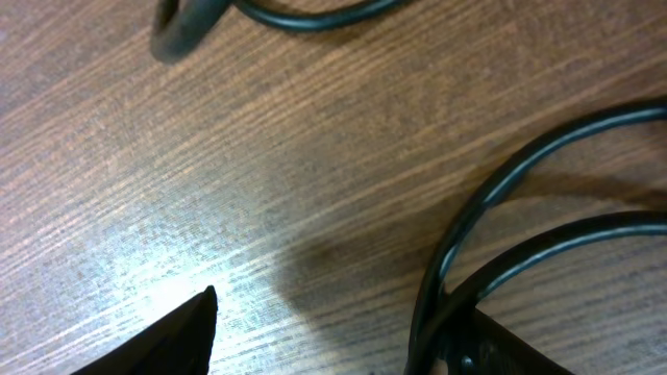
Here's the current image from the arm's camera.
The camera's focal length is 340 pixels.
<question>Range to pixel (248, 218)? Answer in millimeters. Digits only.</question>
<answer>119</answer>
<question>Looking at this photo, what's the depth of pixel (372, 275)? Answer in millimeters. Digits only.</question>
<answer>107</answer>
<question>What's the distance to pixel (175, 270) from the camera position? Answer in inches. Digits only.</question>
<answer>5.0</answer>
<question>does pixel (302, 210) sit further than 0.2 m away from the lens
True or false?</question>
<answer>False.</answer>
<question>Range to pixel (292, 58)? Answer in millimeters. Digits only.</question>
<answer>117</answer>
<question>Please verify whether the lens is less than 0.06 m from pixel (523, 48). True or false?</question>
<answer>False.</answer>
